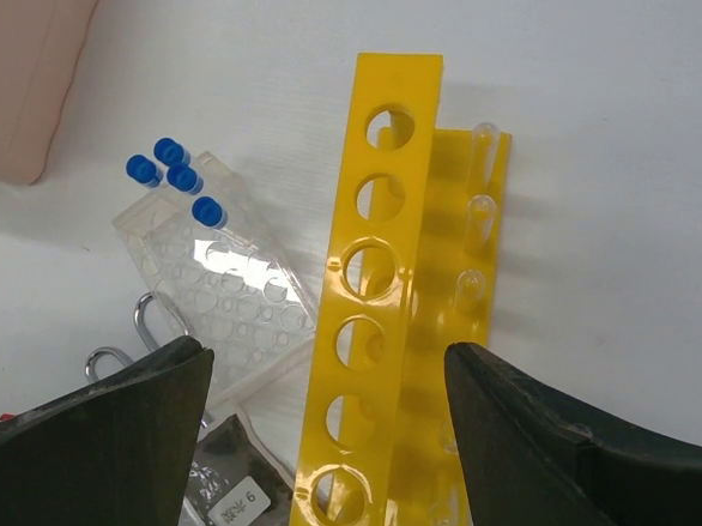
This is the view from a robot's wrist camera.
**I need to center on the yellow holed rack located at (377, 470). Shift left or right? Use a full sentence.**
Relative to the end effector, the yellow holed rack located at (377, 470) falls on the right.

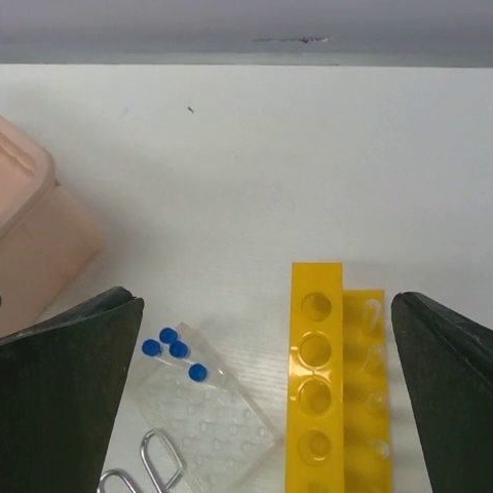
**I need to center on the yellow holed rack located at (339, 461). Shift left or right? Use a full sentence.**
Relative to the end effector, the yellow holed rack located at (339, 461) falls on the right.

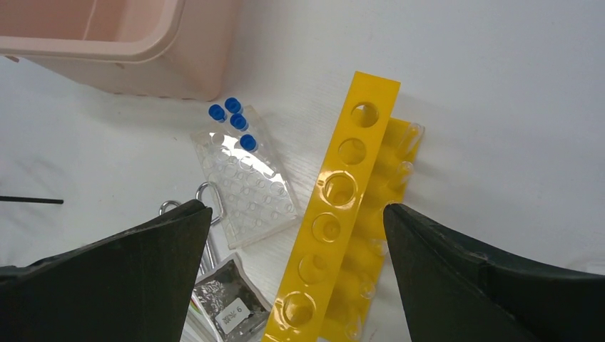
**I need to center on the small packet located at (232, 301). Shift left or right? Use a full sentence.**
Relative to the end effector, the small packet located at (232, 301) falls on the left.

